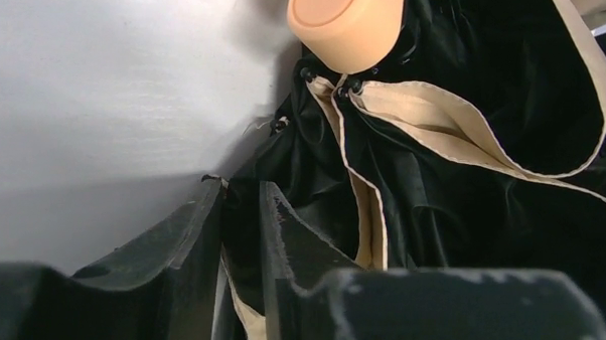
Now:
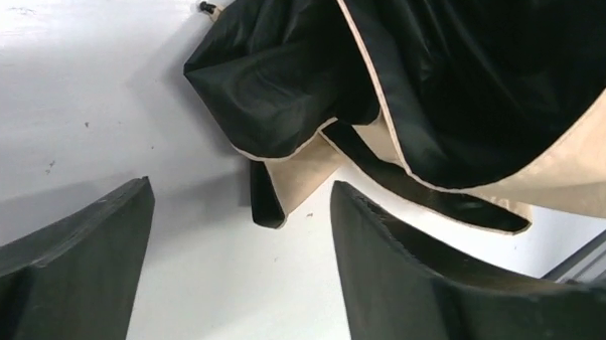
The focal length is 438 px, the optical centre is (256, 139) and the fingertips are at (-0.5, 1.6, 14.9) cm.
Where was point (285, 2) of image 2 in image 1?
[306, 178]
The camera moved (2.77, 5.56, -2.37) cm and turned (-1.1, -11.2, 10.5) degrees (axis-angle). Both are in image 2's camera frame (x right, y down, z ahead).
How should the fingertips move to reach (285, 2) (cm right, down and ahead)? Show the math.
Match in image 1: (306, 178)
Lens distortion: small
Without the rotation = (306, 178) rotated by (1.1, 11.2, -10.5) degrees = (401, 153)
Shift in y = 153 - 2 = 151 px
Pixels from centre = 153 - 139 = 14 px
Depth = (focal length * move down - pixels from centre * move ahead) / shift = (438 * 5.56 - 14 * (-2.37)) / 151 = (2435.28 - (-33.18)) / 151 = 2468.46 / 151 = 16.3 cm
Right of the camera = (x - centre x) * depth / focal length = (285 - 256) * 16.3 / 438 = 1.1 cm
Down from the camera = (y - centre y) * depth / focal length = (2 - 139) * 16.3 / 438 = -5.1 cm
From the fingertips = (right, down, depth) - fingertips = (1.1, -5.1, 16.3) - (-0.5, 1.6, 14.9) = (1.6, -6.7, 1.4) cm
Is that point where the fingertips would close? no
